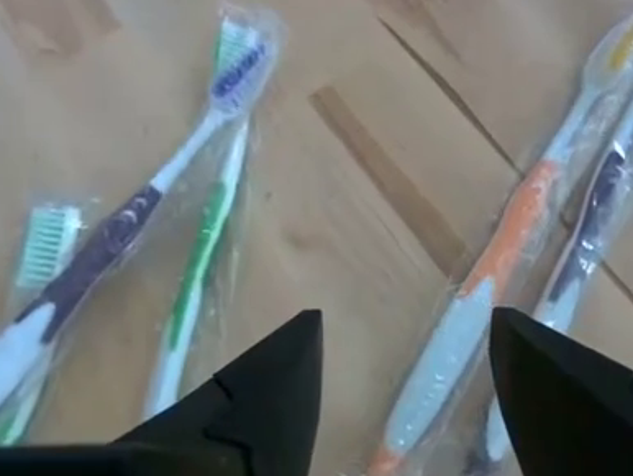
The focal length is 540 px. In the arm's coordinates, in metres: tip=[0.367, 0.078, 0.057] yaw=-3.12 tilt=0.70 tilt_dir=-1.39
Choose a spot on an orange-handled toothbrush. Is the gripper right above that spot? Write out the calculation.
Orange-handled toothbrush: pixel (478, 324)
Spot straight below the gripper: (427, 371)
Offset right in the picture ≈ 0.016 m
Offset up in the picture ≈ 0.015 m
Picture right, in the arm's axes = (cos(yaw), sin(yaw)) = (cos(-3.12), sin(-3.12)) = (-1.000, -0.022)
Picture up, in the arm's axes = (-sin(yaw), cos(yaw)) = (0.022, -1.000)
Move = offset right × picture right + offset up × picture up = 0.016 × (-1.000, -0.022) + 0.015 × (0.022, -1.000) = (-0.016, -0.015) m
Goal = tip + move = (0.367, 0.078) + (-0.016, -0.015) = (0.351, 0.063) m
Distance to move = √((-0.016)² + (-0.015)²) = 0.022 m
Lined up (within 0.02 m)? 0.022 ≥ 0.02, so no
